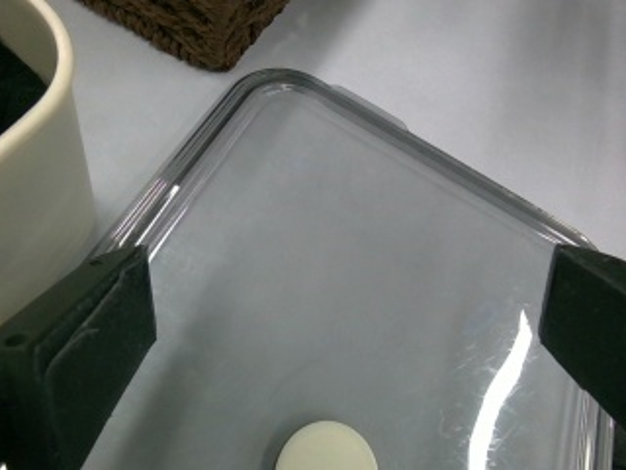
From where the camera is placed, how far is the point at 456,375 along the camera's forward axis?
6.58 inches

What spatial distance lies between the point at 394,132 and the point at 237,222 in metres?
0.092

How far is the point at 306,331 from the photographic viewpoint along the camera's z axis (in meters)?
0.156

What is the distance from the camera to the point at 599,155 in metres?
0.248

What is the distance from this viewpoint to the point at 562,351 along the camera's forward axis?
0.259ft

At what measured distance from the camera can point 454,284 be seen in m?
0.184

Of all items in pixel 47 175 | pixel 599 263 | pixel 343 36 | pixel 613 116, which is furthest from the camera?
pixel 613 116

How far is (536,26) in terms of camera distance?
0.930ft

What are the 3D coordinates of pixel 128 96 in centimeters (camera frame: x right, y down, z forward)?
(-7.7, -5.8, 17.5)

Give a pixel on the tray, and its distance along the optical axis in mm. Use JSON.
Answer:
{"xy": [358, 196], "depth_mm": 187}

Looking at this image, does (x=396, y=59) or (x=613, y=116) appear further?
(x=613, y=116)

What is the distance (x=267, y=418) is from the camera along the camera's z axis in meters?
0.141

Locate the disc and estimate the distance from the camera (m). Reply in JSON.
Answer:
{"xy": [325, 449], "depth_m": 0.138}

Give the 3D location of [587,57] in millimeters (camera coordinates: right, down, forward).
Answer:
(185, -119, 286)

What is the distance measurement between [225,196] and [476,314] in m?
0.115

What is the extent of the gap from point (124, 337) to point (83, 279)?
13mm

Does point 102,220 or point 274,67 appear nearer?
point 102,220

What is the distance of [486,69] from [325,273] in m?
0.169

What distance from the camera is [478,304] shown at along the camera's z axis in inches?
7.21
